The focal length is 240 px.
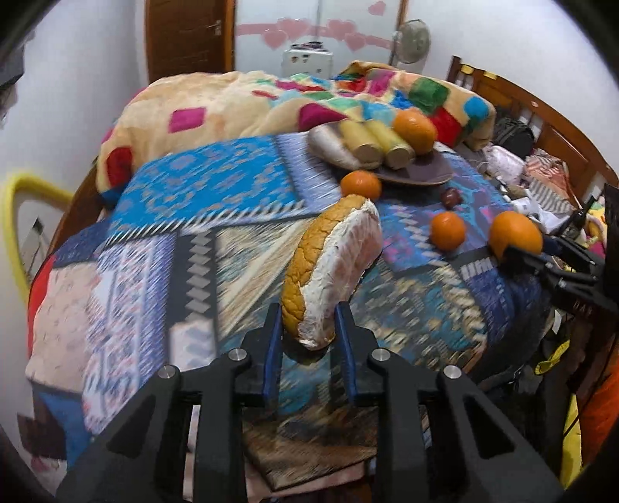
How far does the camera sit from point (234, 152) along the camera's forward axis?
281mm

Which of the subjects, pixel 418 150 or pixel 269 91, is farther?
pixel 269 91

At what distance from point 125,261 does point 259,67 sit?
81.52 inches

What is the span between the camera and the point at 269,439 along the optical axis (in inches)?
3.67

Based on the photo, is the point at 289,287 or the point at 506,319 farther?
the point at 506,319

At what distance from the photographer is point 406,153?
0.239 metres

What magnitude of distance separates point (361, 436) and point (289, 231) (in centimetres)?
15.5

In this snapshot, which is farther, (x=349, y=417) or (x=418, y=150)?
(x=418, y=150)

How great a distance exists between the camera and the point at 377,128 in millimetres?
277

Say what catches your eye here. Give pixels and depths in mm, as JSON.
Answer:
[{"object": "pomelo wedge", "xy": [333, 267], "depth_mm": 118}]

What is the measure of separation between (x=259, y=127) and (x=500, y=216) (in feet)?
1.546

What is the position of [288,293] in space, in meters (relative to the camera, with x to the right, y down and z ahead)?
(-0.011, 0.022, 0.116)

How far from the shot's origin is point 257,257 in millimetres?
169

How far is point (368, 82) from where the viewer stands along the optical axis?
847 mm

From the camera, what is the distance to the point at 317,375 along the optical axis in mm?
115

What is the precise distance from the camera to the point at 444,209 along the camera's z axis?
22.8 centimetres

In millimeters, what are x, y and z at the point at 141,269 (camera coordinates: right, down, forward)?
(-132, 16, 152)

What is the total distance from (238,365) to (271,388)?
0.013 m
